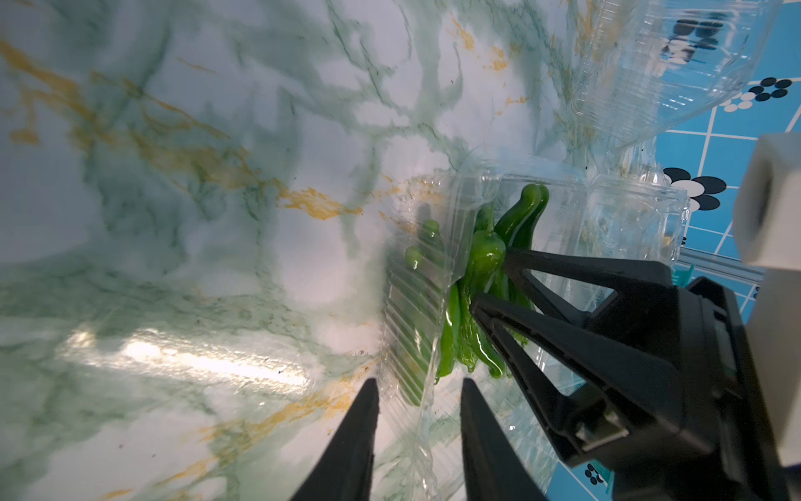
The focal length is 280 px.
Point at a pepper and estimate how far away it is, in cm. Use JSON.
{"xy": [449, 341], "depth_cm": 17.2}
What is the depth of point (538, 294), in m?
0.171
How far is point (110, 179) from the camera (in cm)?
8.2
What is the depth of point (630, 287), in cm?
14.4
